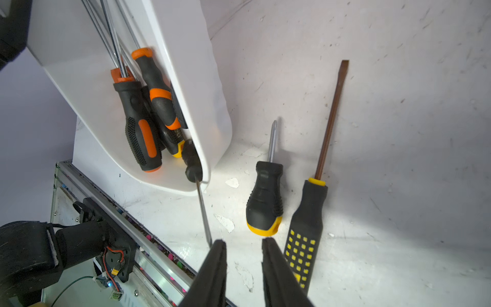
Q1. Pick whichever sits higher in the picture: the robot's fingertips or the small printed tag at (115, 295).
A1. In the picture, the robot's fingertips appear higher than the small printed tag at (115, 295).

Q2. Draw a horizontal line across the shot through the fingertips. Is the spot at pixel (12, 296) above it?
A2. No.

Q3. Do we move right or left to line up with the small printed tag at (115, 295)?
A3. The answer is left.

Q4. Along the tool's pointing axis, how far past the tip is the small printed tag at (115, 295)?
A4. About 3.6in along the axis.

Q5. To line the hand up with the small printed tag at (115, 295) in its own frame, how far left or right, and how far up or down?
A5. You'd move 8.3in to the left and 9.4in down.

